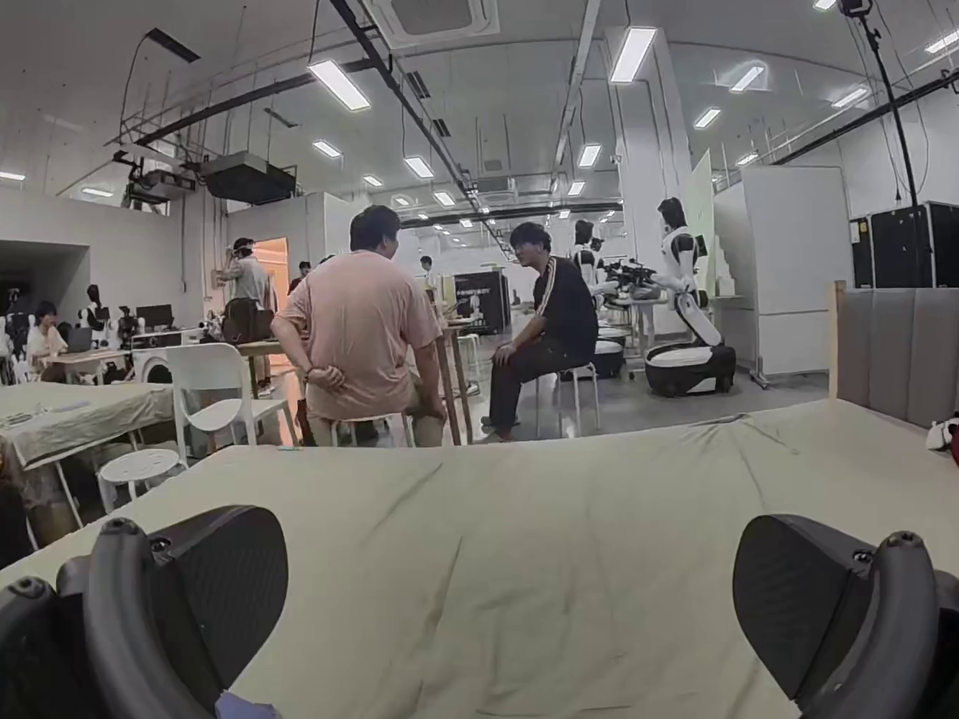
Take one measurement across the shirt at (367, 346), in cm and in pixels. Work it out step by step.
Real size: about 65.4 cm
Edge pixels: (341, 254), (387, 413)
Apparent size = sqrt((387 - 341)^2 + (413 - 254)^2) = 166 px
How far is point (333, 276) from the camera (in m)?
1.482
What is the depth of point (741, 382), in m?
3.076
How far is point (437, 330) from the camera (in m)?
1.679
